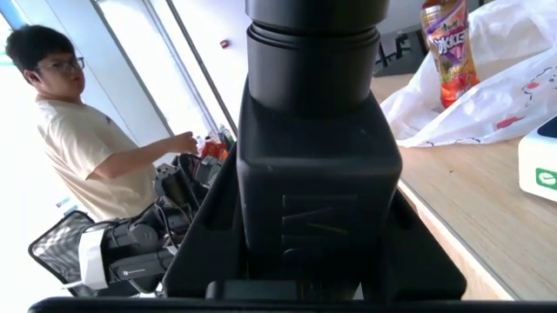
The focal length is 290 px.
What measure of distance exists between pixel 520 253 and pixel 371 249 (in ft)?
0.734

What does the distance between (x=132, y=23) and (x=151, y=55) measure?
13.26 inches

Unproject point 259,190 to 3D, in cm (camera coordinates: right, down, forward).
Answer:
(-0.4, 0.7, 6.2)

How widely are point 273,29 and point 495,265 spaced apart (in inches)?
10.24

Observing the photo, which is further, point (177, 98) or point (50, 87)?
point (177, 98)

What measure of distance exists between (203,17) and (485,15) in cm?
278.6

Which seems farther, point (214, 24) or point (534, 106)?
point (214, 24)

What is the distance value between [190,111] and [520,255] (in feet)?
10.595

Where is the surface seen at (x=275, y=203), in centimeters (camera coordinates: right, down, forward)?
(0.0, 1.1, 6.5)

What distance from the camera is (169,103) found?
10.234ft

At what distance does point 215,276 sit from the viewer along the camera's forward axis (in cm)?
6.7

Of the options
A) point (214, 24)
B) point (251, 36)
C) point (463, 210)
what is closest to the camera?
point (251, 36)

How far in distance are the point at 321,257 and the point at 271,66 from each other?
0.051 metres

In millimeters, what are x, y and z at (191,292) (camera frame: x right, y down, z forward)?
(-19, 31, 64)

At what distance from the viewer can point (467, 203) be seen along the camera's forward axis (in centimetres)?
28.9

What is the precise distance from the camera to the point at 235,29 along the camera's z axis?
9.375 feet

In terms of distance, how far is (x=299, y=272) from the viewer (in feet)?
0.267

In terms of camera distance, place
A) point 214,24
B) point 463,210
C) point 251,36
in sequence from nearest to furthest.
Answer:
point 251,36
point 463,210
point 214,24

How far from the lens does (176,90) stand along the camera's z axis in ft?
10.140

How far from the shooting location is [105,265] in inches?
22.68

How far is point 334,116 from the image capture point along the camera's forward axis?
7.0 cm

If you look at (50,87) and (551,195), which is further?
(50,87)

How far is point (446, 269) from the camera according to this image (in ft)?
0.226
